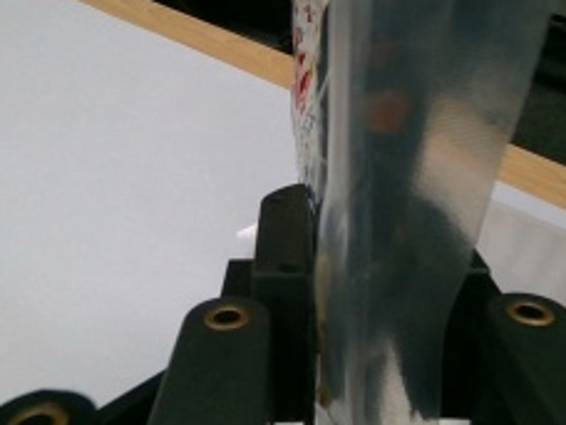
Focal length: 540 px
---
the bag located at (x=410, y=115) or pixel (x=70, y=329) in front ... bag located at (x=410, y=115)
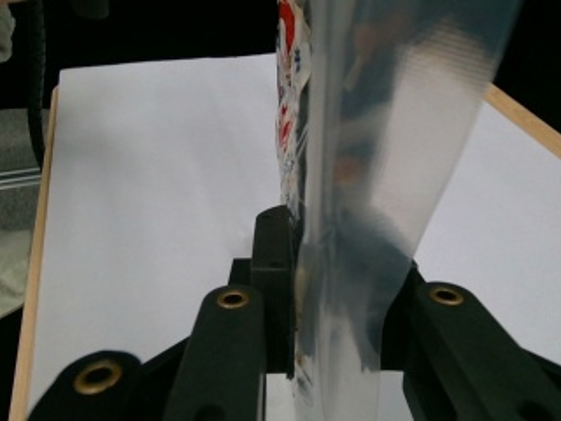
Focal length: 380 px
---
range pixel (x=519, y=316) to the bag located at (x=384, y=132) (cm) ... 28
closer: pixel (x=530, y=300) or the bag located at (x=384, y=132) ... bag located at (x=384, y=132)
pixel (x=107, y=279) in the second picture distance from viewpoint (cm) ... 27
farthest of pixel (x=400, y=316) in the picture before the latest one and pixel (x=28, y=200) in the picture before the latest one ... pixel (x=28, y=200) in the picture before the latest one
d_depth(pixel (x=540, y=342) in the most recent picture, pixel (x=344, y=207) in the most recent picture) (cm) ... 20
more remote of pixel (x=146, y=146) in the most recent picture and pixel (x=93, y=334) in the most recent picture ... pixel (x=146, y=146) in the most recent picture
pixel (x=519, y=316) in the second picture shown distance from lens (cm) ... 27
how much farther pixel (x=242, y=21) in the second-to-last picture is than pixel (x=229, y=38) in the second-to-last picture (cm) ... 108
